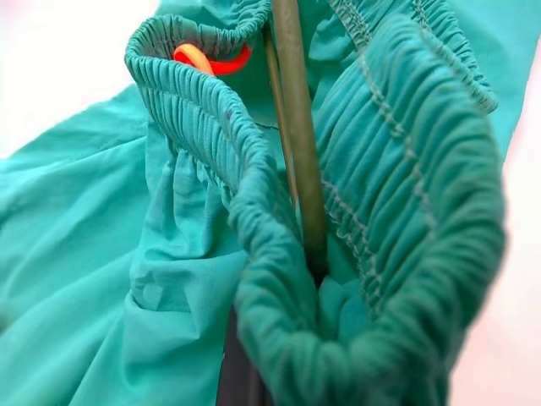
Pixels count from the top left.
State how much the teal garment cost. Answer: Can't tell from the photo.
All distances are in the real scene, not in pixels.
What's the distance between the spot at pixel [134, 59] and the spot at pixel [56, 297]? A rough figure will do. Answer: About 9 centimetres apart.
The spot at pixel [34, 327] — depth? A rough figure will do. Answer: Its depth is about 12 centimetres.
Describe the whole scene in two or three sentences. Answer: A teal garment with a gathered, elasticated opening lies on a pale surface. Long brownish rods reach down into the opening, and a bright orange-red item shows near its far edge. The nearest part of the gathered fabric is blurry.
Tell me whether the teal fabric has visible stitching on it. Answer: Yes, it does.
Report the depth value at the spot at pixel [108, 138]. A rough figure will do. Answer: The spot at pixel [108, 138] sits about 15 centimetres away.
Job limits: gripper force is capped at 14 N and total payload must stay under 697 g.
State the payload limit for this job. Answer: Under 697 g.
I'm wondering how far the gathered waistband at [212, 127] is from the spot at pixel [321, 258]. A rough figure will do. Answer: Roughly 4 centimetres.
